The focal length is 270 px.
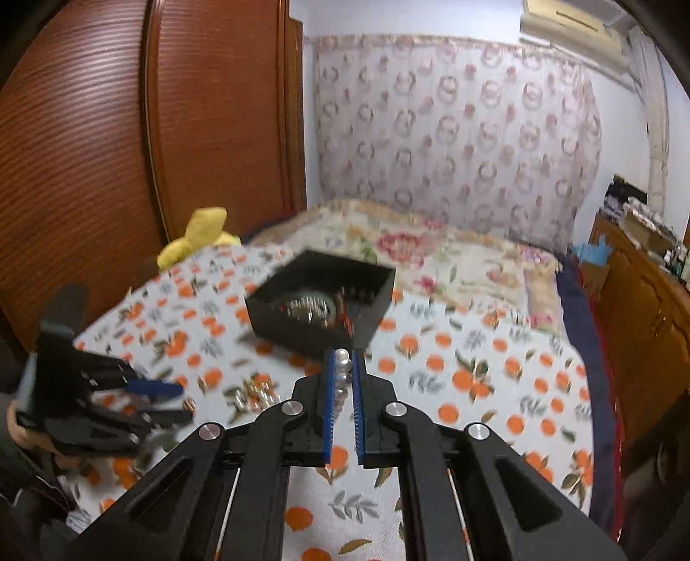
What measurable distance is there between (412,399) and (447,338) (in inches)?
3.85

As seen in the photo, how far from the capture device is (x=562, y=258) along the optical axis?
107.2cm

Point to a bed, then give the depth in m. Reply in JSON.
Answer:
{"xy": [453, 255], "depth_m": 1.078}

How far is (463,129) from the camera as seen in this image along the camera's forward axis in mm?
1527

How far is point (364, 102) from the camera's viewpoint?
172.5cm

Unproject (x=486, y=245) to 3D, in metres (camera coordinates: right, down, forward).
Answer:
(0.696, -0.223, 1.155)

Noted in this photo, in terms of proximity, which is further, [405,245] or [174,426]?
[405,245]

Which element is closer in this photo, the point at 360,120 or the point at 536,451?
the point at 536,451

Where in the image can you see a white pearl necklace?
[343, 367]

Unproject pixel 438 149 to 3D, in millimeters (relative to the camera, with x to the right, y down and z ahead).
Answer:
(711, -1065, 1697)

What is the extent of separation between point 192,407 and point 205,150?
0.962m

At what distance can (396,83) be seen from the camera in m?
1.537

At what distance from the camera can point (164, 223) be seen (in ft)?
2.515

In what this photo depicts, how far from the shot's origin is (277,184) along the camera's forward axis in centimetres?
126.7

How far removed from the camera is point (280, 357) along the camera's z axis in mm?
278

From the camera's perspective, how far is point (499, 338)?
0.292 meters

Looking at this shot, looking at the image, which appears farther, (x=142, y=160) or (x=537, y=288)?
(x=537, y=288)

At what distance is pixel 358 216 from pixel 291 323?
1.175m

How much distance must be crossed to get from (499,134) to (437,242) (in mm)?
1150
